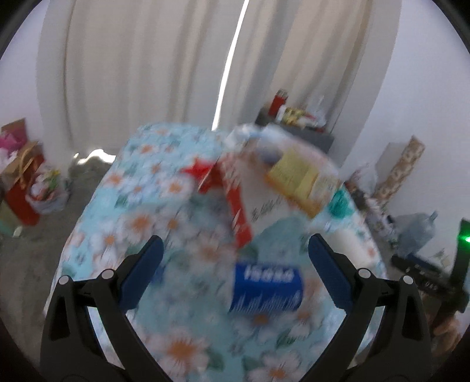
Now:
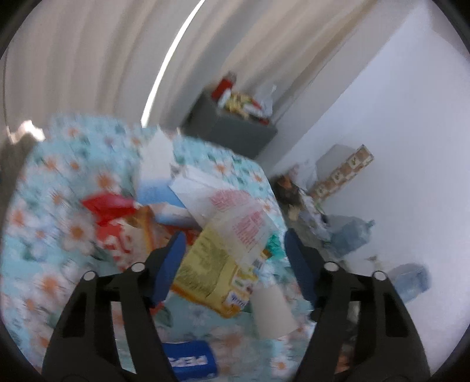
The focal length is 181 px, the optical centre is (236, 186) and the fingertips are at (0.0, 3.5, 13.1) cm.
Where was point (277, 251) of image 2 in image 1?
[347, 212]
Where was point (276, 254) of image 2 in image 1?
[347, 213]
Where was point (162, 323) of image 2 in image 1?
[249, 258]
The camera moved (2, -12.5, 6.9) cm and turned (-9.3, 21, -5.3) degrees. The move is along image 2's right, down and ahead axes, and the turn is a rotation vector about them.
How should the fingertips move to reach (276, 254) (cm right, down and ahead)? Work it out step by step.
In image 1: (347, 213)
Lens distortion: significant, but it mostly cancels in the depth
Corrected for the turn = (347, 213) rotated by (9.3, -21, 5.3) degrees = (268, 187)
Disparity in y = 187 - 254 = -67 px
Pixels from centre = 187 - 186 = 1 px
Depth = (focal length * move down - pixels from centre * move ahead) / disparity = (181 * (-12.5) - 1 * 6.9) / (-67) = (-2262.5 - 6.9) / (-67) = -2269.4 / (-67) = 33.9 cm
Right of the camera: about 8.1 cm
Down from the camera: about 13.6 cm
From the fingertips = (right, down, depth) - fingertips = (8.1, 13.6, 33.9) - (0.0, 3.5, 13.1) = (8.1, 10.1, 20.8) cm
Would the fingertips close on that exact spot? no
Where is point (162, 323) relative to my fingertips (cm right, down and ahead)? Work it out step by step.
In image 1: (249, 258)
Lens distortion: too large to triangulate
Estimated depth: about 17.4 cm
Right of the camera: about -9.8 cm
Down from the camera: about 18.4 cm
From the fingertips = (right, down, depth) - fingertips = (-9.8, 18.4, 17.4) - (0.0, 3.5, 13.1) = (-9.8, 14.9, 4.3) cm
Would the fingertips close on that exact spot? no
